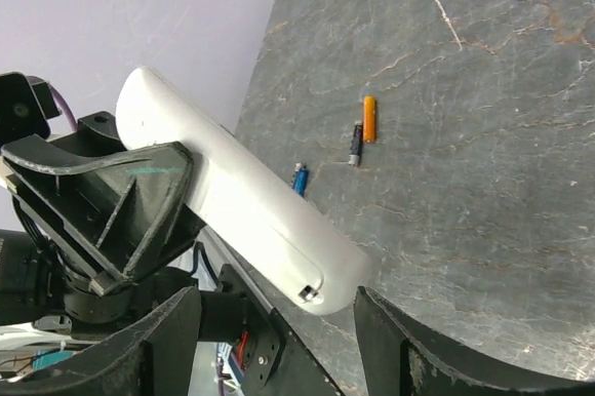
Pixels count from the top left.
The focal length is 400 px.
Q: Robot self-check: advance 0.1 meters in gripper direction; still short of the blue battery located at (301, 180)? Return a boolean.
A: true
Q: Robot self-check: advance 0.083 meters in gripper direction; still short of the remote control located at (253, 204)? Return a boolean.
A: false
Q: Robot self-check: advance 0.53 meters in gripper direction; still short of the orange battery located at (368, 116)? Return a boolean.
A: false
Q: Robot self-check: advance 0.3 meters in gripper direction; still short of the dark battery located at (355, 146)? Return a boolean.
A: false
Q: how much to nudge the hand left or right for the dark battery located at (355, 146)
Answer in metres. No need to be exact.
A: right: 0.07
Q: How far left or right should I steer the arm to line up with the remote control located at (253, 204)? Answer in metres. No need to be exact.
A: left: 0.01
Q: how far left or right do the fingers have to go to be in line with the orange battery located at (368, 116)
Answer in metres. No need to be exact.
A: right: 0.08
